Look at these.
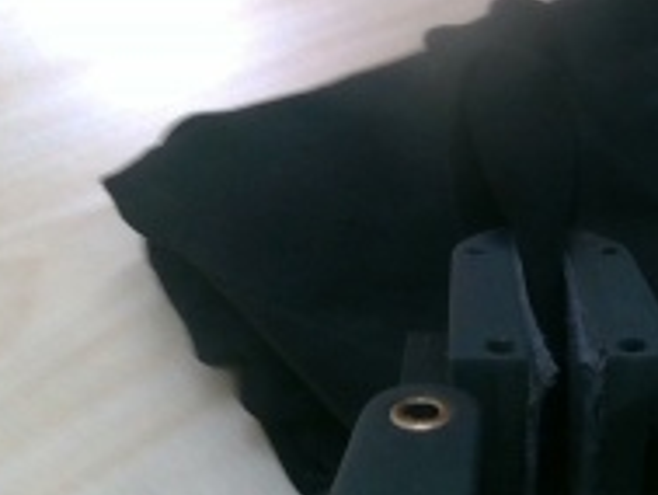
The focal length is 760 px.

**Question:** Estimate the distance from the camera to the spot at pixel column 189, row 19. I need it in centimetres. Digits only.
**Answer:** 28.0

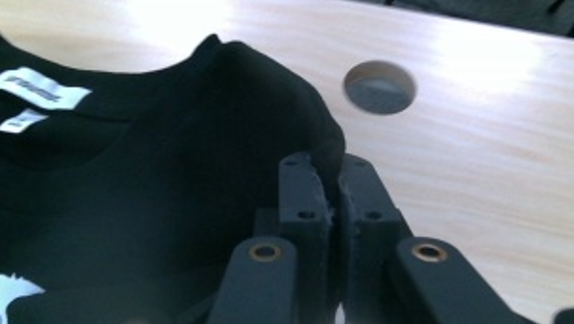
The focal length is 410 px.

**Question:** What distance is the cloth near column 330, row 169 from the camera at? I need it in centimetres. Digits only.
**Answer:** 10.2

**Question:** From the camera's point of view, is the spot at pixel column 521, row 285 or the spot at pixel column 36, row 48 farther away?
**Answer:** spot at pixel column 36, row 48

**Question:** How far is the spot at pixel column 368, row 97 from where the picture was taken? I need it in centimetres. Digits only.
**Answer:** 28.0

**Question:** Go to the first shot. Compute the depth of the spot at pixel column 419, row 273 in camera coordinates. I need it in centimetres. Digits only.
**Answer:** 18.9

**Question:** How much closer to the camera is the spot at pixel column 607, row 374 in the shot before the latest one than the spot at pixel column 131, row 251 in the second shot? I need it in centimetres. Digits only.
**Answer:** 10.5

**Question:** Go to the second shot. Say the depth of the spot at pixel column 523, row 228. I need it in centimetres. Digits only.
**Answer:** 22.6

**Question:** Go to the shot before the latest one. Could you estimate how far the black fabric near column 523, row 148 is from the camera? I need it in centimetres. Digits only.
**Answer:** 11.1

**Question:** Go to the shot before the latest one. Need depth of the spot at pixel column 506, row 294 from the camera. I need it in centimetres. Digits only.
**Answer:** 8.7

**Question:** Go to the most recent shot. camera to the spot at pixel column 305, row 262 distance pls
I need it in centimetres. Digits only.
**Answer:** 8.0

